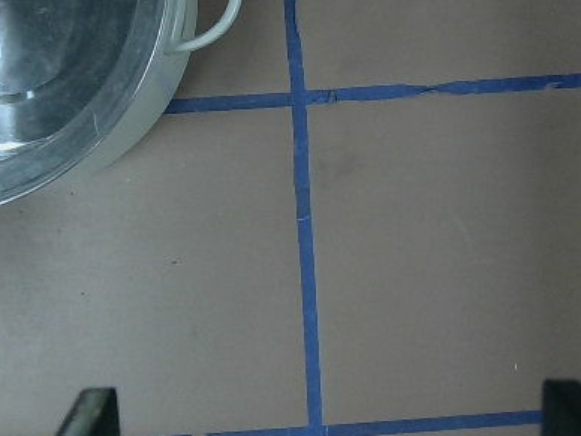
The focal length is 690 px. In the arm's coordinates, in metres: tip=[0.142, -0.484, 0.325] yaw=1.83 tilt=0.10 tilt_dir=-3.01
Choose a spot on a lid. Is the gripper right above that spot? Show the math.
Lid: at (17, 59)
Going straight down, the gripper lands at: (288, 231)
Offset right in the picture ≈ -0.156 m
Offset up in the picture ≈ 0.111 m
Picture right, in the arm's axes = (cos(yaw), sin(yaw)) = (cos(1.83), sin(1.83)) = (-0.256, 0.967)
Picture up, in the arm's axes = (-sin(yaw), cos(yaw)) = (-0.967, -0.256)
Move = offset right × picture right + offset up × picture up = -0.156 × (-0.256, 0.967) + 0.111 × (-0.967, -0.256) = (-0.067, -0.179) m
New position = tip + move = (0.142, -0.484) + (-0.067, -0.179) = (0.075, -0.663) m
Length of the move = √((-0.067)² + (-0.179)²) = 0.191 m
Lined up (within 0.02 m)? 0.191 ≥ 0.02, so no
